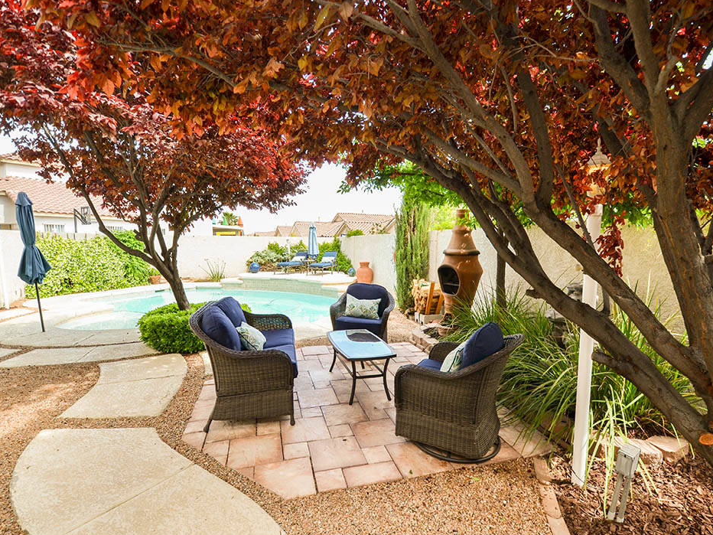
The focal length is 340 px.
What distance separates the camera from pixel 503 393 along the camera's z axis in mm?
3271

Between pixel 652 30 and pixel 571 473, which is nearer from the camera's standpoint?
pixel 652 30

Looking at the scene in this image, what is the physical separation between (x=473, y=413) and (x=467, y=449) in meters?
0.27

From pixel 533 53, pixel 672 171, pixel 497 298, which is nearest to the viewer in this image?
pixel 672 171

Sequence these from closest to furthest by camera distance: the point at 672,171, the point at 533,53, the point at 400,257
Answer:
the point at 672,171 → the point at 533,53 → the point at 400,257

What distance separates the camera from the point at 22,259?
5.71 meters

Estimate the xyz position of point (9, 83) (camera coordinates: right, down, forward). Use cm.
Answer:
(-371, -196, 359)

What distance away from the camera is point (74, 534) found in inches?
69.3

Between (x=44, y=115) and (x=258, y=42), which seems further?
(x=44, y=115)

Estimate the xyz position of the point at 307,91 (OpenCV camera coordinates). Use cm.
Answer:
(-24, -87, 171)

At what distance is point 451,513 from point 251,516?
1161 mm

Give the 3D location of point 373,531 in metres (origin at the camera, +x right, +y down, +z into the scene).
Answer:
(0.09, 1.46, 1.87)

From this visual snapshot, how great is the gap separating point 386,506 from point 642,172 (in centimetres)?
219

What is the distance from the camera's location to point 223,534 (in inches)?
70.2

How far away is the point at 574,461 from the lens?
232cm

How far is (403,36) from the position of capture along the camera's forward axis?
1317mm

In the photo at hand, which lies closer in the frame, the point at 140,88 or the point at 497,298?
the point at 140,88

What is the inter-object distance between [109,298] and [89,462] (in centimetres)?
907

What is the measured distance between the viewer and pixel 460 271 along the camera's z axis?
17.1ft

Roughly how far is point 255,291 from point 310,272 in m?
2.97

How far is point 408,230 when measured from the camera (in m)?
7.86

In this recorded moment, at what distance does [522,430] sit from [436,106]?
2587 mm

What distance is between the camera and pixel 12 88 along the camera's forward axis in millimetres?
3305
